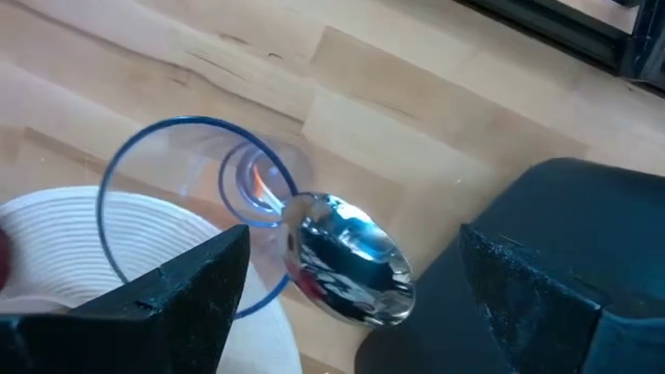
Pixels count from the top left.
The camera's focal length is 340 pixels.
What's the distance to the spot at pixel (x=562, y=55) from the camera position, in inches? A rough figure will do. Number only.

10

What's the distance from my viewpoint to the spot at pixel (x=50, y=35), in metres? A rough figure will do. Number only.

0.28

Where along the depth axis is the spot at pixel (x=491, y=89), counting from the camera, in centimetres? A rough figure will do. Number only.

26

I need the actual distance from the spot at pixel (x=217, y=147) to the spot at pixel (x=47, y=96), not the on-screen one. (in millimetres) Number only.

154

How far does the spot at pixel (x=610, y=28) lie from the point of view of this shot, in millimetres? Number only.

226

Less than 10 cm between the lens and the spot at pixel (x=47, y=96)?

No.

